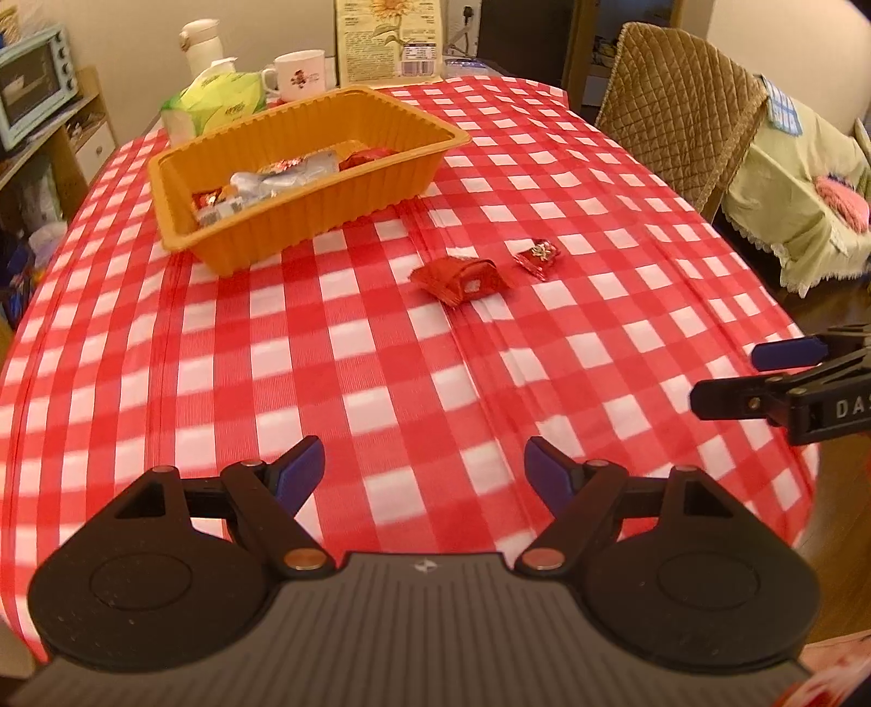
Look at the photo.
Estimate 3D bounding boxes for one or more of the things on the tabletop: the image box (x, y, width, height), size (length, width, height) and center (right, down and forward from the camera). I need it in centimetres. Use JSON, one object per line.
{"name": "red snack packet", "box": [410, 256, 98, 50], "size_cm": [5.8, 3.9, 3.0], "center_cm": [1.7, -5.4, 28.8]}

